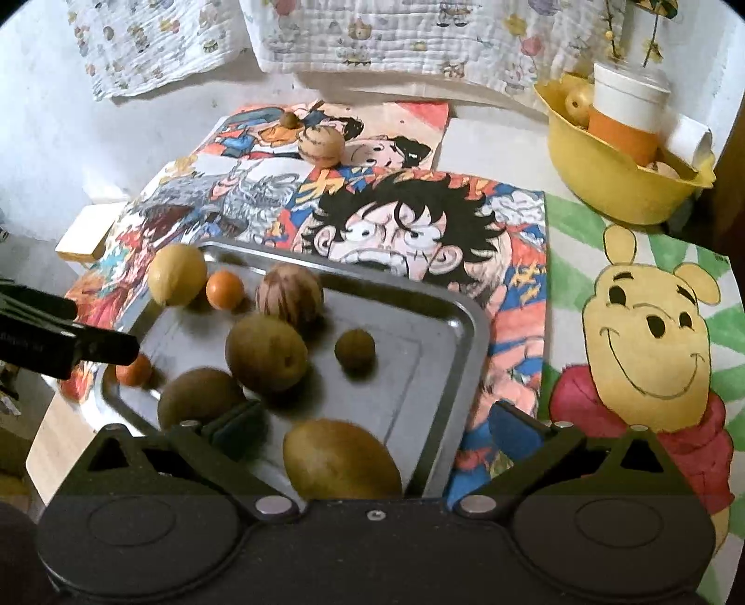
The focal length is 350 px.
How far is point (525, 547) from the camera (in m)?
0.042
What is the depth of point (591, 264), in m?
0.273
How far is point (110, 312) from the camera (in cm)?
30.3
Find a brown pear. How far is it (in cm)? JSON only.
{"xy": [266, 353], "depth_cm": 20.2}
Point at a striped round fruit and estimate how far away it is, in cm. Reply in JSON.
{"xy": [289, 295], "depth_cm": 23.4}
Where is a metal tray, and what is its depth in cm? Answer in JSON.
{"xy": [474, 326], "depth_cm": 23.8}
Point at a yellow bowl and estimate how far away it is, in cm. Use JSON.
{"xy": [619, 185], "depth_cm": 24.4}
